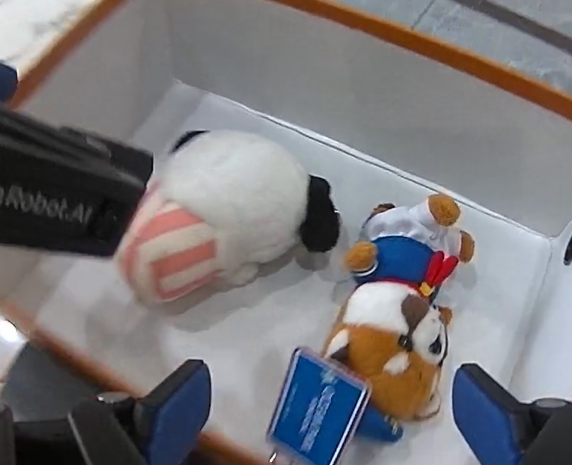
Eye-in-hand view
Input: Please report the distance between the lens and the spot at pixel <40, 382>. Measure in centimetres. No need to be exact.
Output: about 22 centimetres
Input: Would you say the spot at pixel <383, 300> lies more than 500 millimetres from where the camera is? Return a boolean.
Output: false
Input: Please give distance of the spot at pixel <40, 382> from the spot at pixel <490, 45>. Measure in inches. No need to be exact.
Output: about 41 inches
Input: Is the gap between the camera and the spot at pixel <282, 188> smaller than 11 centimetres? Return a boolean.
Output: false
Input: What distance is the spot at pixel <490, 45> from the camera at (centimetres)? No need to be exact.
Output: about 101 centimetres
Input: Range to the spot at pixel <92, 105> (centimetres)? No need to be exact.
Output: about 32 centimetres
